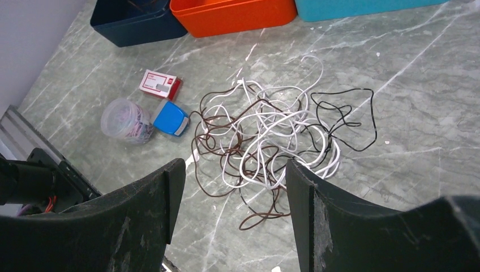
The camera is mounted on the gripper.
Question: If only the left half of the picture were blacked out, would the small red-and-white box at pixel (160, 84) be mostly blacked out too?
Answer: Yes

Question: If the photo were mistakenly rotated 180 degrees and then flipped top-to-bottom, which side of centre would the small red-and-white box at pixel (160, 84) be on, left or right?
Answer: Right

